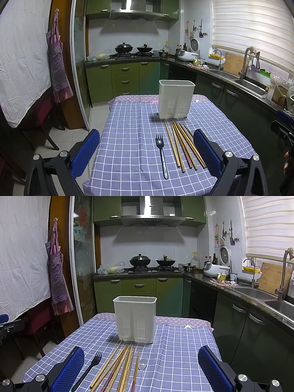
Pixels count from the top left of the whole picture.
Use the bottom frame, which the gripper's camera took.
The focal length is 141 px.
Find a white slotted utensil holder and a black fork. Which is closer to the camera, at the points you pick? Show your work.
White slotted utensil holder: pixel (135, 319), depth: about 47.4 cm
Black fork: pixel (88, 370), depth: about 36.8 cm
Comparison: 36.8 < 47.4
Answer: black fork
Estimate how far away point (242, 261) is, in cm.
123.5
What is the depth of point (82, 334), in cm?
56.6
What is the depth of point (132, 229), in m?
2.106
